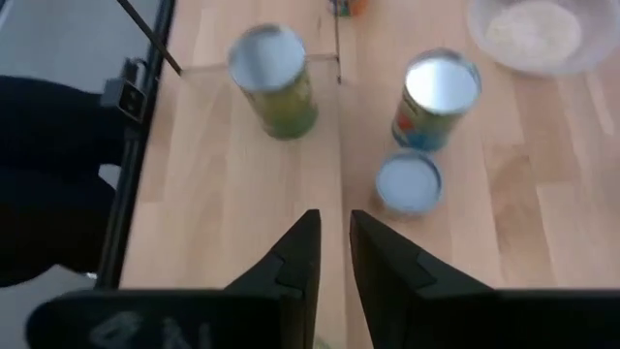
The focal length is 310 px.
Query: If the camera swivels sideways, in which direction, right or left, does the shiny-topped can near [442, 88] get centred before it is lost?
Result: right
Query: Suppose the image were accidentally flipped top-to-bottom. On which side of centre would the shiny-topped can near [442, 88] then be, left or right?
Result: right
